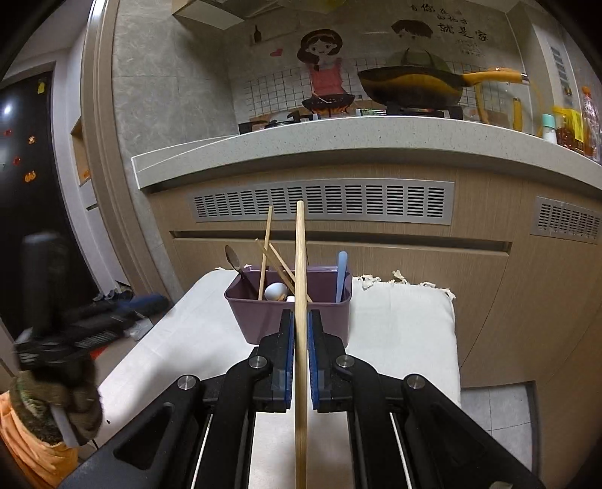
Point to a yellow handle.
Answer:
(496,76)

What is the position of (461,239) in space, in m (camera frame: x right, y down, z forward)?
(0.311, -0.031, 0.366)

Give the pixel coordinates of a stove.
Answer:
(421,109)

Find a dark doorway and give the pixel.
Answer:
(26, 188)

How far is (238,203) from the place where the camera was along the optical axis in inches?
19.60

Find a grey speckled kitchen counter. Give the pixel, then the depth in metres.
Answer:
(339, 139), 0.338 metres

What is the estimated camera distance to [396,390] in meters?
0.067

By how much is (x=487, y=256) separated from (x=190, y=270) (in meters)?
0.803

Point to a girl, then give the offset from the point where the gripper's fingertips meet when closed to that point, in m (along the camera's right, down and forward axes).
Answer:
(326, 64), offset (0.106, -0.816, 0.573)

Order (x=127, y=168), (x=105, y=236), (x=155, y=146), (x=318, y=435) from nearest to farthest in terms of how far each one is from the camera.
(x=318, y=435) → (x=127, y=168) → (x=155, y=146) → (x=105, y=236)

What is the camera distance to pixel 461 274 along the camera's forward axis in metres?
0.389

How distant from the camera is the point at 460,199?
328mm

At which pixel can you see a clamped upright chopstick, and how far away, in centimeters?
[300,301], 13.8 centimeters

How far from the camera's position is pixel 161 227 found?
648 millimetres

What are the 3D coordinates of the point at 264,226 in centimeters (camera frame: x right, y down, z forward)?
(-7.7, -6.5, 50.5)

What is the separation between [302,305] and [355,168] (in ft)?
1.038

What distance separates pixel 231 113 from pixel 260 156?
29.89 inches

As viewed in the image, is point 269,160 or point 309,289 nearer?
point 309,289

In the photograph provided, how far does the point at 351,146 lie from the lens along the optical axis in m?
0.338

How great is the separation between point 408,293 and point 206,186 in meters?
0.508

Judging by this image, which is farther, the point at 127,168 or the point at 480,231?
the point at 127,168

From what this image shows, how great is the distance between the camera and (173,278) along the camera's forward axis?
730mm

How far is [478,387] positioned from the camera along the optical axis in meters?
0.558
